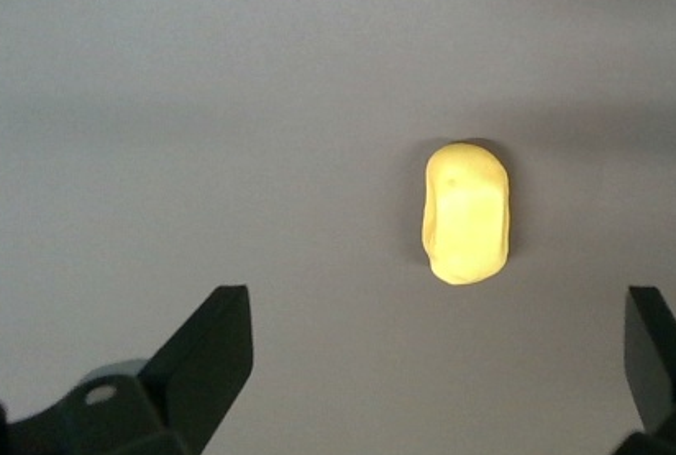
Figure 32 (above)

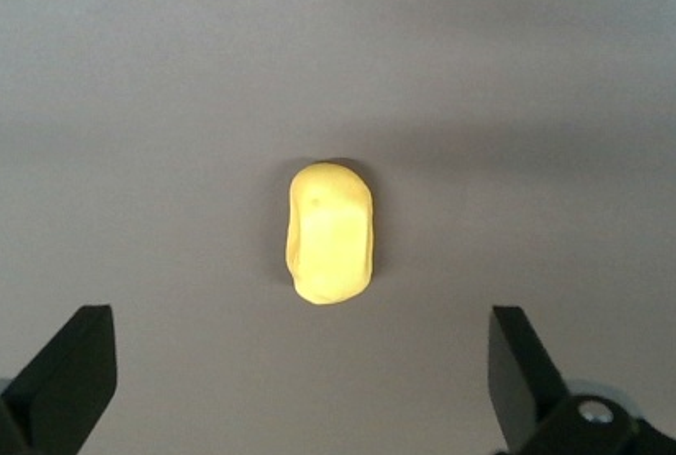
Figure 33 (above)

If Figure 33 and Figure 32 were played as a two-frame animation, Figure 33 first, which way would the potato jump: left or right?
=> Right
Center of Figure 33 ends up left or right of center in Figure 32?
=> Right
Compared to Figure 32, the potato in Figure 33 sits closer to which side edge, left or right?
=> Left
